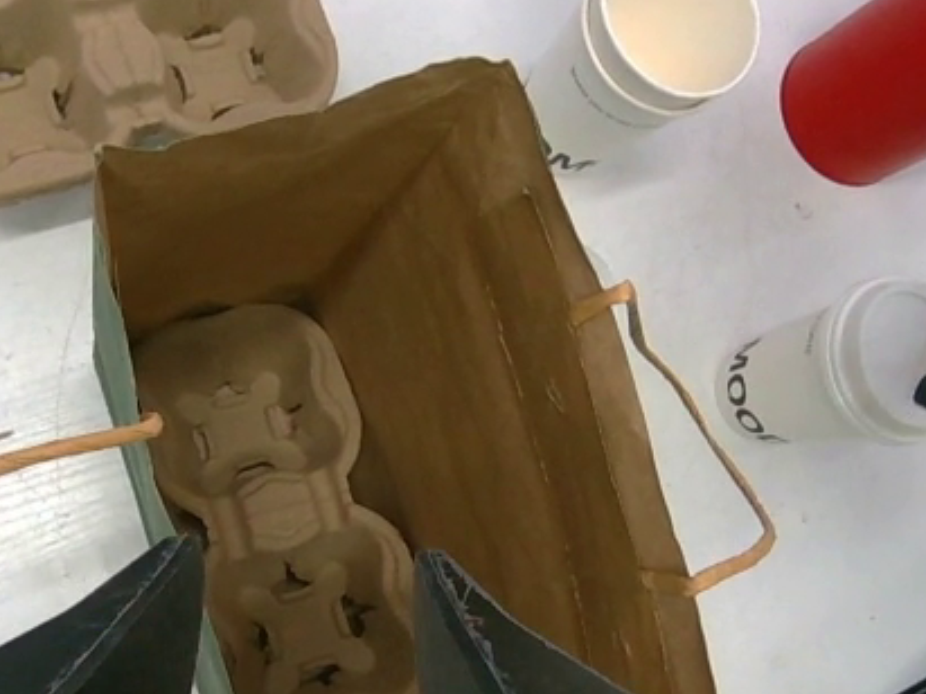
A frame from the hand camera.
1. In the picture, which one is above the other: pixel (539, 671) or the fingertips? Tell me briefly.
The fingertips appear above pixel (539, 671) in the picture.
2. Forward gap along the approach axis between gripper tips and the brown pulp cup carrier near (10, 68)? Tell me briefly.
The brown pulp cup carrier near (10, 68): 35.2 centimetres.
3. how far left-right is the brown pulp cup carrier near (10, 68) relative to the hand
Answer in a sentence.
It comes to 16.4 centimetres to the left.
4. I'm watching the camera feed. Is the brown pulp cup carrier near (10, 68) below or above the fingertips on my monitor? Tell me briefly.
The brown pulp cup carrier near (10, 68) appears above the fingertips in the camera image.
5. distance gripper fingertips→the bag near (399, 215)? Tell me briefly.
Around 20.3 centimetres, I'd say.
